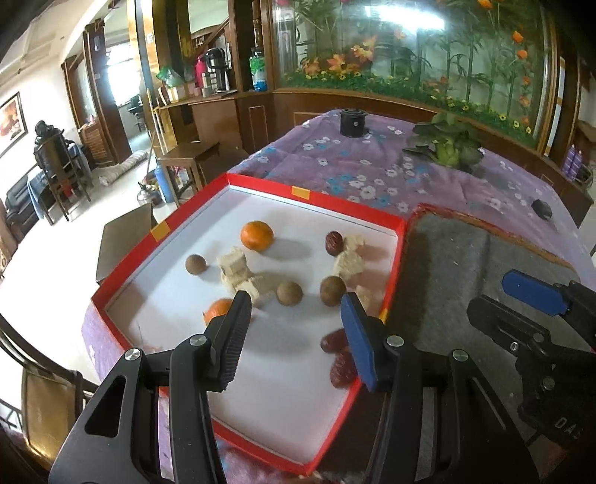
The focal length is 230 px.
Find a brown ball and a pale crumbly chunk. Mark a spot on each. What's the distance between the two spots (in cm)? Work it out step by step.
Brown ball: pixel (332, 286), depth ≈ 18.8 cm
Pale crumbly chunk: pixel (348, 264), depth ≈ 19.6 cm
Offset in the image plane ≈ 2.4 cm
Depth offset = 19.6 - 18.8 = 0.8 cm
Distance = √(offset in the image plane² + depth offset²) = √(2.4² + 0.8²) = 2.5 cm
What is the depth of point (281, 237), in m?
0.26
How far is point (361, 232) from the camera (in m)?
0.26
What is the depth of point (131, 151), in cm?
263.6
